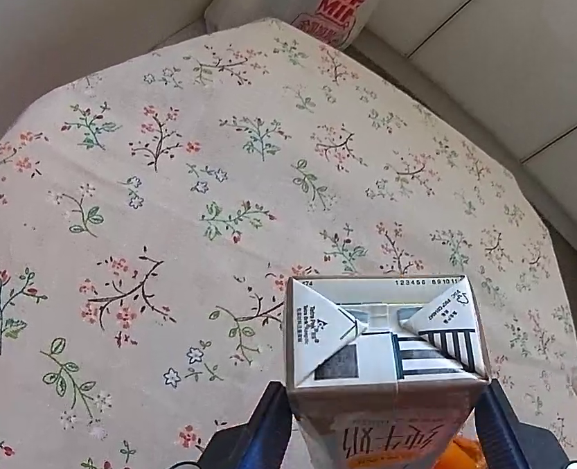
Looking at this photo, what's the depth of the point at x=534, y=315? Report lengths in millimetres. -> 395
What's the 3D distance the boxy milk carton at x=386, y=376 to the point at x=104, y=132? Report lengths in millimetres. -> 247
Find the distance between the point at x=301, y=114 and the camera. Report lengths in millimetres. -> 360
